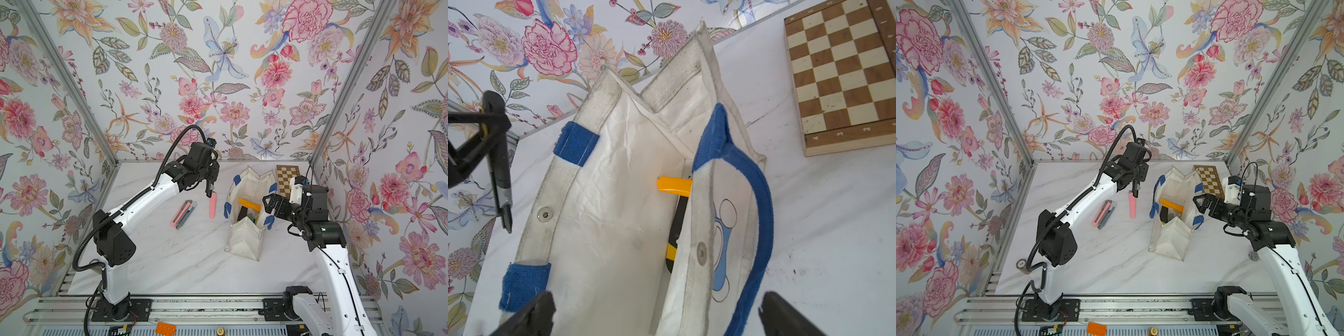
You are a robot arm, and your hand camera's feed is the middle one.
Query: The pouch at pixel [614, 199] on the left side of the tool?
Result: Yes.
Query: The chessboard at pixel [855, 74] on the left side of the tool?
Result: No.
Query: What is the distance between the camera and the pouch at pixel [614, 199] (inches)? Reply in plain English.
Result: I'd estimate 11.3 in.
Query: Still short of the chessboard at pixel [855, 74] after the jaws advance 5.8 in straight ahead?
Result: Yes.
